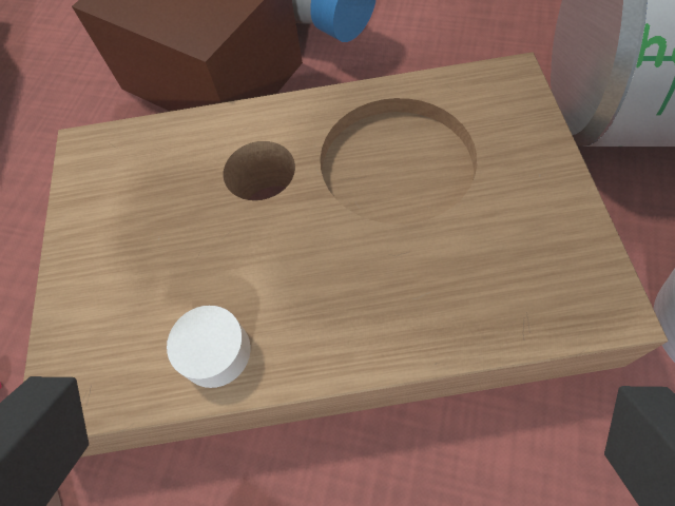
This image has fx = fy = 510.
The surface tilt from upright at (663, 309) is 9°.
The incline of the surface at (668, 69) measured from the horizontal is 61°.
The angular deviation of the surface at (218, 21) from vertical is 90°.
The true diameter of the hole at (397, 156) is 2 in.
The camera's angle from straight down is 27°.
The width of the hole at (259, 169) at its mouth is 1 in.
